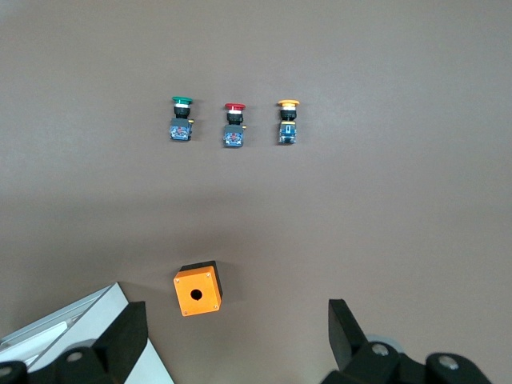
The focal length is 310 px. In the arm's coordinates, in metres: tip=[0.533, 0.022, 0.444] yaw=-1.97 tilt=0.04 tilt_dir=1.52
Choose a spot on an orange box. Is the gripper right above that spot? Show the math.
Orange box: pixel (198, 287)
Where the gripper would land: (259, 193)
Error right in the image ≈ -0.117 m
Error up in the image ≈ -0.169 m
Image right, in the arm's axes = (cos(yaw), sin(yaw)) = (cos(-1.97), sin(-1.97)) = (-0.389, -0.921)
Image up, in the arm's axes = (-sin(yaw), cos(yaw)) = (0.921, -0.389)
Move = error right × image right + error up × image up = -0.117 × (-0.389, -0.921) + (-0.169) × (0.921, -0.389) = (-0.110, 0.173) m
Goal = tip + move = (0.533, 0.022) + (-0.110, 0.173) = (0.423, 0.195) m
Length of the move = √((-0.110)² + 0.173²) = 0.205 m
Lined up (within 0.02 m)? 0.205 ≥ 0.02, so no
